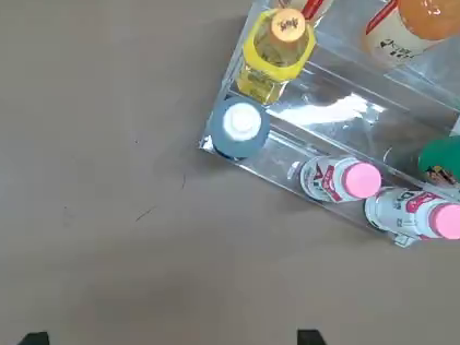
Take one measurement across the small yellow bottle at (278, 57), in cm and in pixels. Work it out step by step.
Real span ≈ 5.7 cm
Endpoints: (247, 39), (300, 69)
Apparent span = √((300 - 247)² + (69 - 39)²) = 61 px
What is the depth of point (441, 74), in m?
0.460
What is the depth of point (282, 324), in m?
0.669
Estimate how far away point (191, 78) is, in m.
0.659
